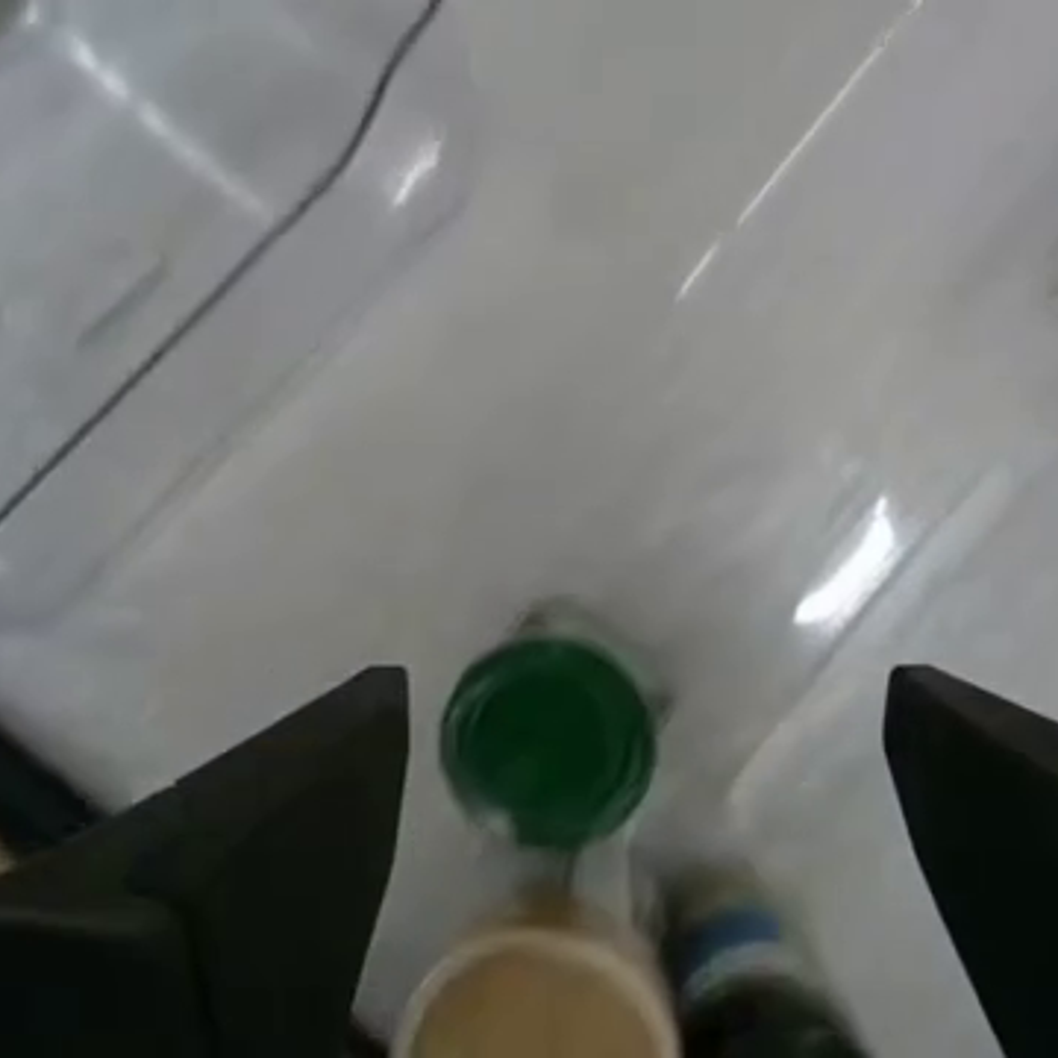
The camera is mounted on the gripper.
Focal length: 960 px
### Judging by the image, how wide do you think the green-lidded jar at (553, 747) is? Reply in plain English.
That'd be about 45 mm.

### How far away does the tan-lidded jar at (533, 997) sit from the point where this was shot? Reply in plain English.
Its depth is about 190 mm.

